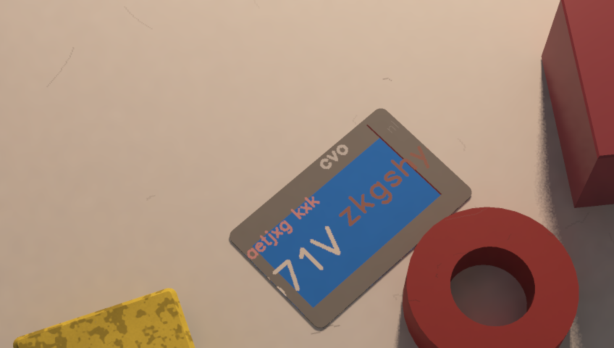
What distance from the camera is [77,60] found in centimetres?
57.6

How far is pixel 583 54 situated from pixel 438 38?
76mm

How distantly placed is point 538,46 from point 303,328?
16.1cm

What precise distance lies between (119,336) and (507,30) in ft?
0.706

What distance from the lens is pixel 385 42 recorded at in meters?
0.582

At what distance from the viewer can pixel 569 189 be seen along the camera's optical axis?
0.554 metres

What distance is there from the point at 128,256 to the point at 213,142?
6.0 centimetres

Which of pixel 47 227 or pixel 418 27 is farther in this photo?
pixel 418 27

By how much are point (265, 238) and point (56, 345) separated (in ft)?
0.313

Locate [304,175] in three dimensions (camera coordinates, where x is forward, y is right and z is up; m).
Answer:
(0.553, -0.001, 0.000)

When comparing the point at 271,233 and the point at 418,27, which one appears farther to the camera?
the point at 418,27

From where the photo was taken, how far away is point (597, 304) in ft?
1.747

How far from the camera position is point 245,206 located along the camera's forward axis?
54.8 centimetres

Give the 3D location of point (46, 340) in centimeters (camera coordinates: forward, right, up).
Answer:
(49.3, -9.4, -6.0)

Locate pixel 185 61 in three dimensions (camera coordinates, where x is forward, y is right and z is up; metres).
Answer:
(0.576, -0.051, 0.047)

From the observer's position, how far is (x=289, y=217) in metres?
0.545

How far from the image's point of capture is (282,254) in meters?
0.539

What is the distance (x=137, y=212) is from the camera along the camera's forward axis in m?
0.546

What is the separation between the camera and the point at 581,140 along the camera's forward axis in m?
0.529

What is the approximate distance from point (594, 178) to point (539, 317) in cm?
5.9
